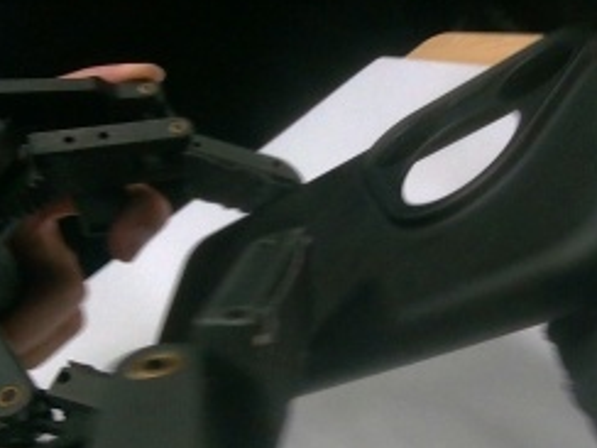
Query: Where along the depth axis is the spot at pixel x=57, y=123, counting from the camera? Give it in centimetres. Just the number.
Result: 19.1
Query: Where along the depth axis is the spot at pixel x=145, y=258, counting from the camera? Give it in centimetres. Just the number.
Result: 53.5
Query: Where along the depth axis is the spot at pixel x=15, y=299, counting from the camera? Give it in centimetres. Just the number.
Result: 19.6
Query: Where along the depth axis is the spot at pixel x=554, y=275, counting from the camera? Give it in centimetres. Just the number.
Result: 7.5
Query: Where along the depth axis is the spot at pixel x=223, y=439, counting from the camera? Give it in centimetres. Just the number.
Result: 7.7
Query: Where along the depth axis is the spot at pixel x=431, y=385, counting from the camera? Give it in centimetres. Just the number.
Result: 27.8
